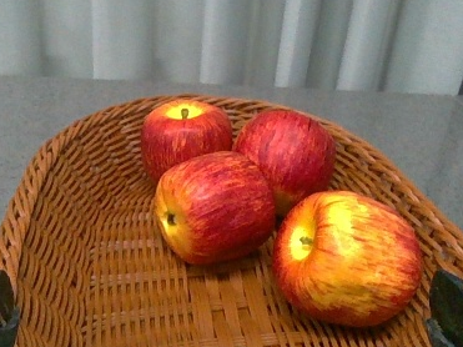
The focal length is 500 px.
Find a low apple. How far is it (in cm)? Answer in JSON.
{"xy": [184, 129], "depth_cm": 33.8}
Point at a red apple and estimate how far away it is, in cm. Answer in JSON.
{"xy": [347, 262], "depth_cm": 23.4}
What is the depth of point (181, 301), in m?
0.286
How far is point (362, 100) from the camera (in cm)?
61.8
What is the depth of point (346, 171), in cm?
35.2
